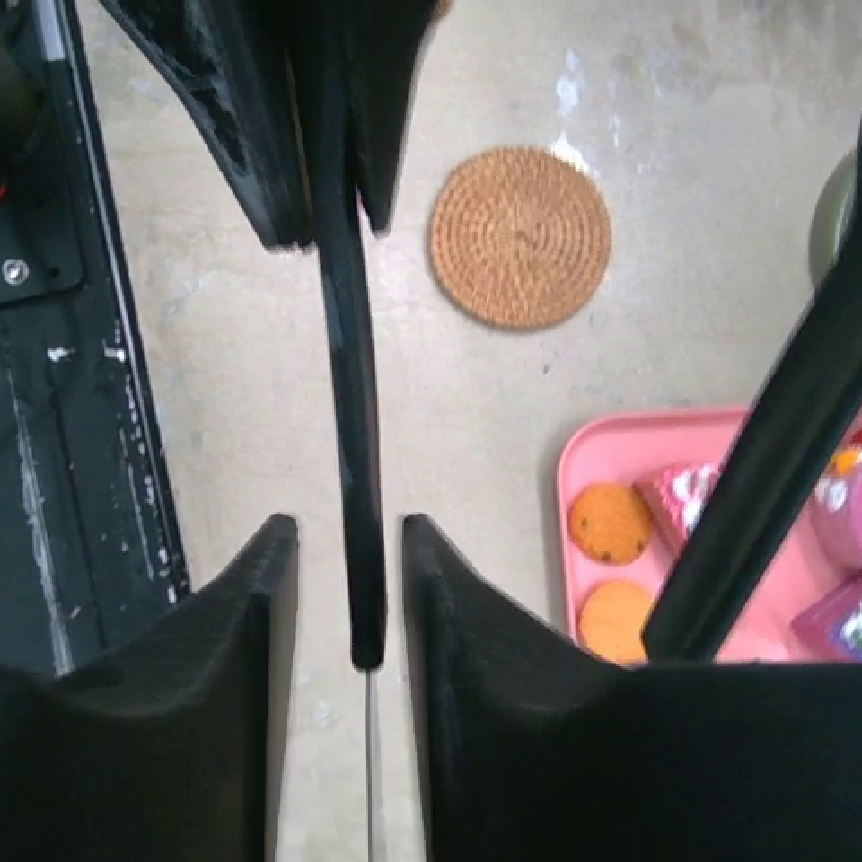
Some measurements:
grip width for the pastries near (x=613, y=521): 4.4 centimetres.
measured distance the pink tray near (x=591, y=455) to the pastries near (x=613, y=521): 3.6 centimetres.
